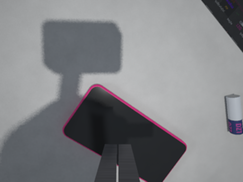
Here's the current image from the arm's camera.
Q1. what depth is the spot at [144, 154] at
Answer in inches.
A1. 6.9

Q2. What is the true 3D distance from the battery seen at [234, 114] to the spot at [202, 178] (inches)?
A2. 3.9

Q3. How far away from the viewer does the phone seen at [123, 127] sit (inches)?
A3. 6.5

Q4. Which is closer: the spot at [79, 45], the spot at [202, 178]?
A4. spot at [79, 45]

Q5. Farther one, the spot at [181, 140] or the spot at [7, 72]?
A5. spot at [181, 140]

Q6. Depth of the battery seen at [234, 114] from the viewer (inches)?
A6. 7.0

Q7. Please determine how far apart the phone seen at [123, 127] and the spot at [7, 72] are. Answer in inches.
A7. 5.4

